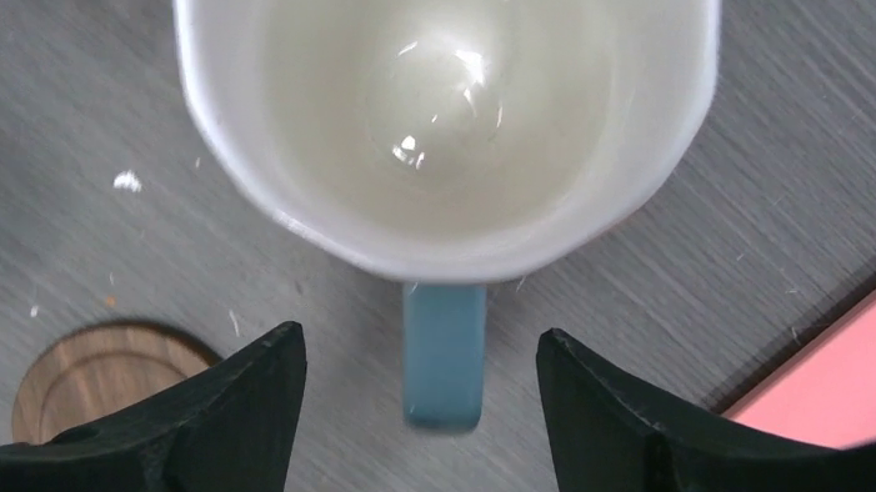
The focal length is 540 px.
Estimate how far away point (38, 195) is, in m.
0.20
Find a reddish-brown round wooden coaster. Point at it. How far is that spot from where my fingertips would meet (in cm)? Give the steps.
Where the fingertips would meet: at (419, 339), depth ≈ 14.9 cm
Reddish-brown round wooden coaster: at (115, 361), depth ≈ 20.3 cm
Forward = object depth - fingertip depth = 20.3 - 14.9 = 5.4 cm
Right of the fingertips ≈ -11.6 cm
Down from the fingertips ≈ 1.5 cm
Distance = √(forward² + right² + down²) = √(5.4² + (-11.6)² + 1.5²) = 12.9 cm
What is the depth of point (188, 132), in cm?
19.7
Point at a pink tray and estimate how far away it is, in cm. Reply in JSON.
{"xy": [872, 380], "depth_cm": 21.3}
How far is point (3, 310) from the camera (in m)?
0.20
